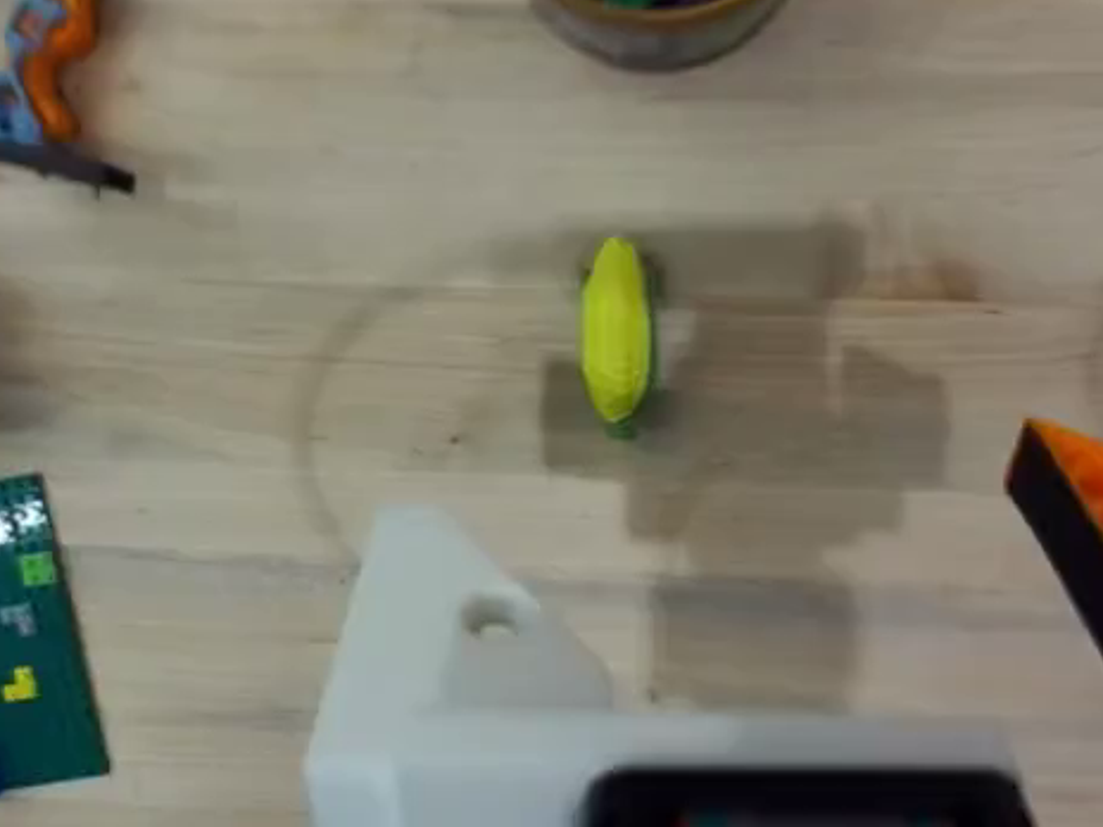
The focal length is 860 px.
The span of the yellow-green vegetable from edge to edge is thirty-five millimetres.
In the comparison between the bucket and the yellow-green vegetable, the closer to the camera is the bucket.
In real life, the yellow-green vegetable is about ninety-one millimetres long.
